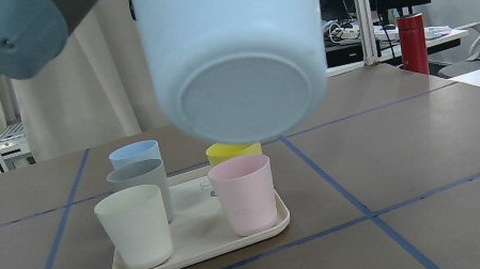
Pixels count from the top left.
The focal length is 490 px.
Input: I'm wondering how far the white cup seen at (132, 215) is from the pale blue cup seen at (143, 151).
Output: 264 millimetres
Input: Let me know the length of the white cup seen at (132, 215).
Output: 100 millimetres
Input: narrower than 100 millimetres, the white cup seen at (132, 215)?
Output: yes
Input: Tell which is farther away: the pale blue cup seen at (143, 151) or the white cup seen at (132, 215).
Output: the pale blue cup
